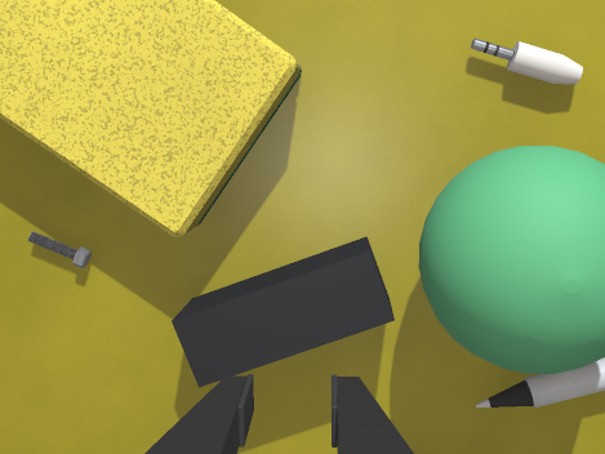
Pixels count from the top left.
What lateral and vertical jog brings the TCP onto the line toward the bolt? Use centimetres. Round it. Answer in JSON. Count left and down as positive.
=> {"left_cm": 8, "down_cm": -3}
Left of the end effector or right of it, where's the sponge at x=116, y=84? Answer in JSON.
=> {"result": "left"}
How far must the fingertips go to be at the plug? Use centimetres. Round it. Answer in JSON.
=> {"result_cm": 13}
